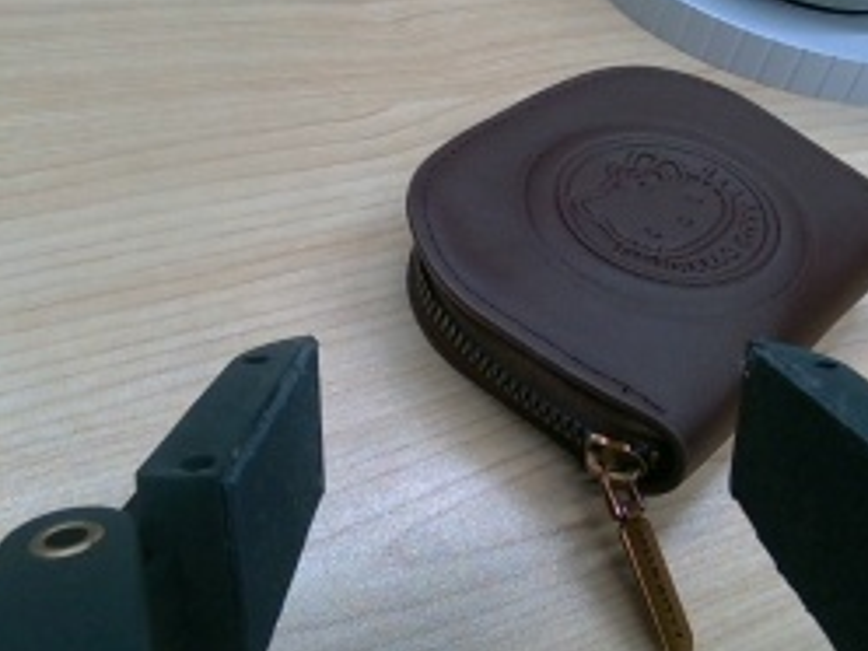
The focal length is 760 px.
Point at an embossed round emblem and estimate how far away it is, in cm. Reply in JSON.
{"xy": [666, 211], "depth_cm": 16.5}
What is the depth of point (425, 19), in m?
0.26
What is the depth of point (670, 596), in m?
0.13
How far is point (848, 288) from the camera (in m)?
0.16
